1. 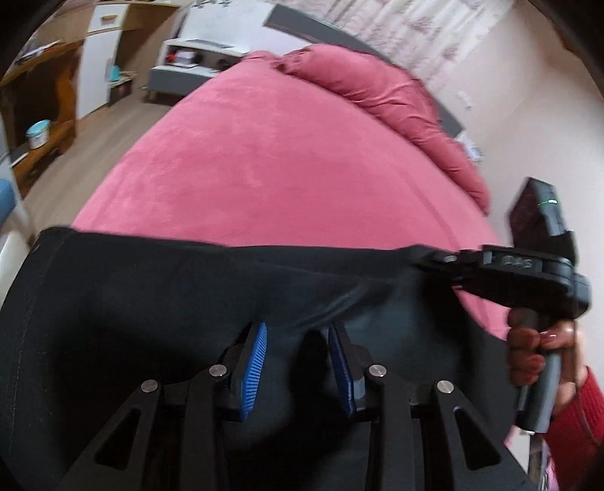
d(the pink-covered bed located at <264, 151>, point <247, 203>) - 10.3cm.
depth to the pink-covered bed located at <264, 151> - 25.8cm.
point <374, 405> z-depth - 6.2cm.
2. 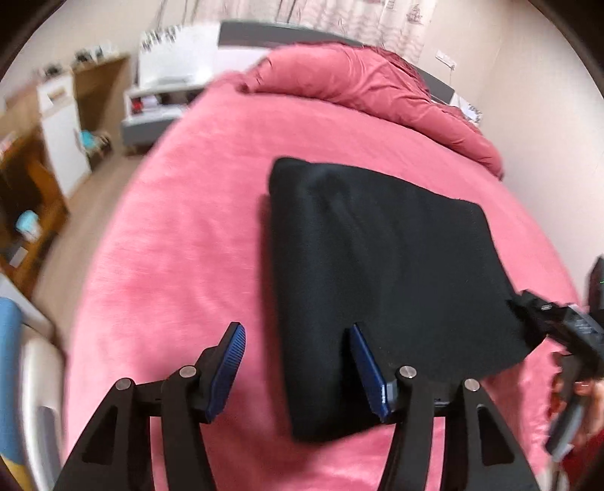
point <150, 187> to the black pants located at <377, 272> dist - 33.8cm.
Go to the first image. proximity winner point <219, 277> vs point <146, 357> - Point <146, 357>.
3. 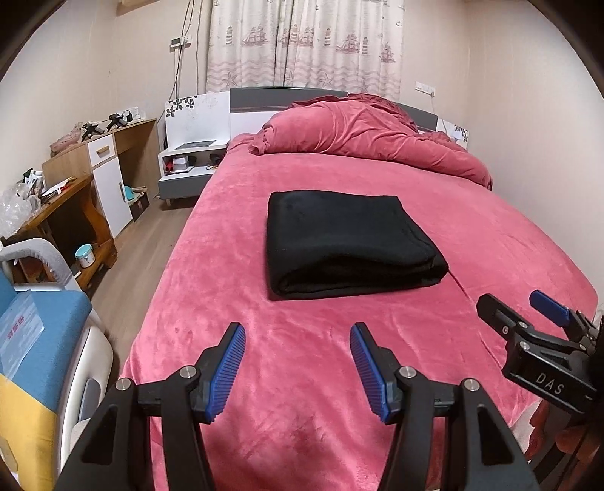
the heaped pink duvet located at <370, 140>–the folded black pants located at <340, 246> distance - 103.5cm.
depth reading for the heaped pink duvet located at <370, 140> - 106.9cm.
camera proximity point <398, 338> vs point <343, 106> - Point <398, 338>.
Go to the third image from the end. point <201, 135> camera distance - 23.3cm.
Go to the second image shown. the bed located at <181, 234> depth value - 24.9cm.
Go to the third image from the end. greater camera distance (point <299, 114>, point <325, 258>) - Point <299, 114>.
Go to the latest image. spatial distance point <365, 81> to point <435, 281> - 193.7cm.
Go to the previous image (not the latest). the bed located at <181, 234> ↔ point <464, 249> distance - 31.0cm.
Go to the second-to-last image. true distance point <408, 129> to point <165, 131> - 128.5cm.
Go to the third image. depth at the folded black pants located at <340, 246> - 31.8cm.
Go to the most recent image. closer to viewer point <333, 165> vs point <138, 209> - Point <333, 165>.
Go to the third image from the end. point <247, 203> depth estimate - 19.8cm.
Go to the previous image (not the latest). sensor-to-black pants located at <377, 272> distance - 15.7cm.
